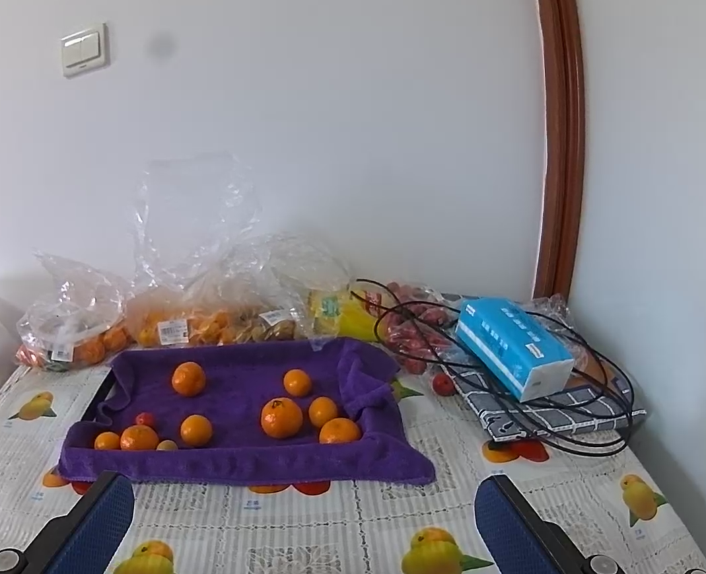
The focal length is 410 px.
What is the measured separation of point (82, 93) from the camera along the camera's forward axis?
20.59 inches

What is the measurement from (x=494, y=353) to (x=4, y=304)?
913mm

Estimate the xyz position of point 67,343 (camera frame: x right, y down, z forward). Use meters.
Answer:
(-0.423, 0.069, 0.495)

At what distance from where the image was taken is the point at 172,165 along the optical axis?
480mm

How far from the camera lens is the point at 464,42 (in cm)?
57.9

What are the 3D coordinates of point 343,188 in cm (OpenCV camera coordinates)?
(-1.2, -16.1, 65.3)

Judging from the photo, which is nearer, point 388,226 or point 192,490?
point 192,490

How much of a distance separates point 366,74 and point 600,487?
2.096 feet

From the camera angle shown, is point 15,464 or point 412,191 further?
point 412,191

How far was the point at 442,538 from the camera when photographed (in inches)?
11.51

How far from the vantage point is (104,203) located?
60.1 centimetres

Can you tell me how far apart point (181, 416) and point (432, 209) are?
1.667 feet

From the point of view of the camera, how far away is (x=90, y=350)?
52.6 cm

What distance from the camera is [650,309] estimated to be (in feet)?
1.547

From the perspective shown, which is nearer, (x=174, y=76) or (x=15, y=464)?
(x=15, y=464)

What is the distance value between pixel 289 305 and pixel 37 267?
541mm

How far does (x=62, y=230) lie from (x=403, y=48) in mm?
663

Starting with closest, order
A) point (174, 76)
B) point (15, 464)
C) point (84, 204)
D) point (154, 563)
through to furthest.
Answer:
1. point (154, 563)
2. point (15, 464)
3. point (174, 76)
4. point (84, 204)

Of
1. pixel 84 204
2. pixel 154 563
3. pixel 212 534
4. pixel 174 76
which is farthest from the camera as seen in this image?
pixel 84 204

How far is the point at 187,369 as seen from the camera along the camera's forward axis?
45.8 cm

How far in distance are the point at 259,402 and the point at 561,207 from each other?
23.66 inches

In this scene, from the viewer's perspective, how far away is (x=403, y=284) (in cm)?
71.8

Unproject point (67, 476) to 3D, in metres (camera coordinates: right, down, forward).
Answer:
(-0.301, 0.190, 0.316)
